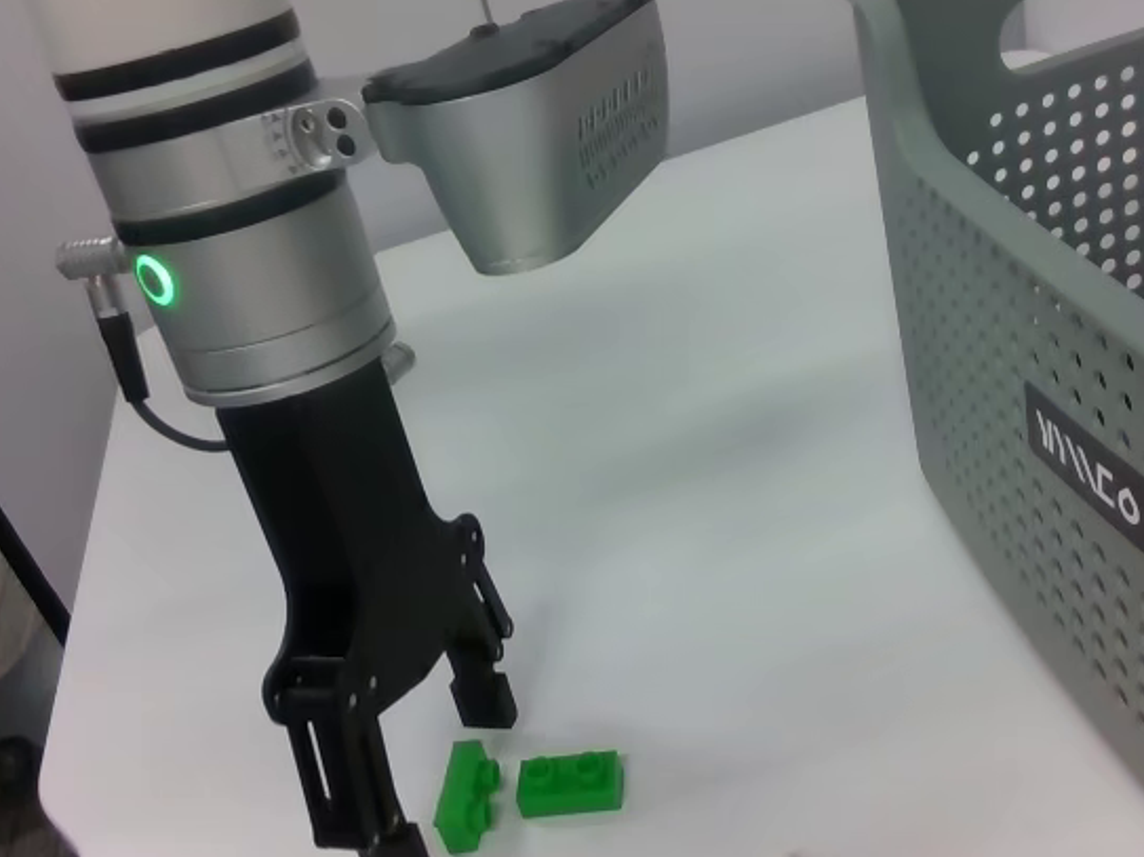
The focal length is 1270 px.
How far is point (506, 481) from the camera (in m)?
0.546
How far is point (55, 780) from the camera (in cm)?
46.3
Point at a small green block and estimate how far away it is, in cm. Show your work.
Position in the image: (466, 792)
Endpoints: (457, 853), (478, 741)
Apparent size = sqrt((478 - 457)^2 + (853 - 741)^2) = 114 px
Actual size ≈ 3.4 cm
Distance = focal length * actual size / apparent size = 1270 * 3.4 / 114 = 37.9 cm
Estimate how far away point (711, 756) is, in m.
0.396
